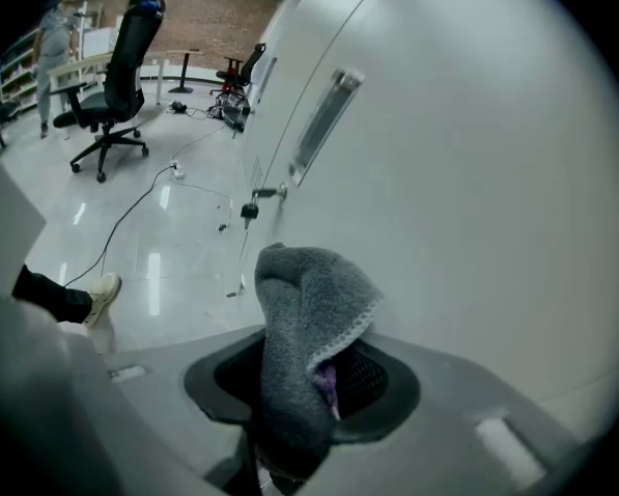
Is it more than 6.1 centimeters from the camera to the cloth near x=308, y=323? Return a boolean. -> true
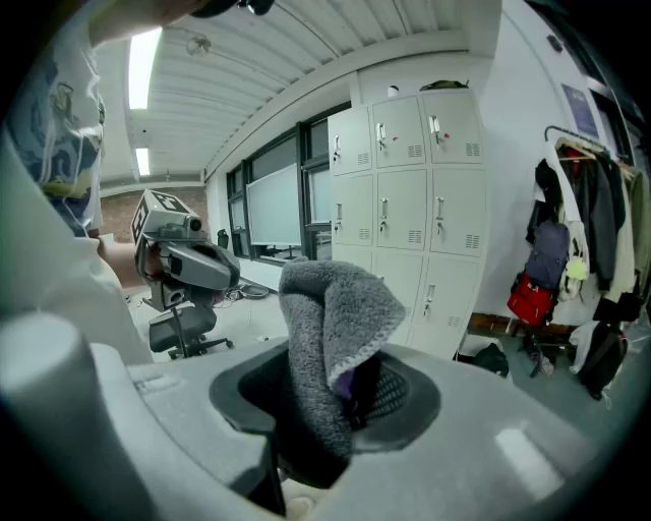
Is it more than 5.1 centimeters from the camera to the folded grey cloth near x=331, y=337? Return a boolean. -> true
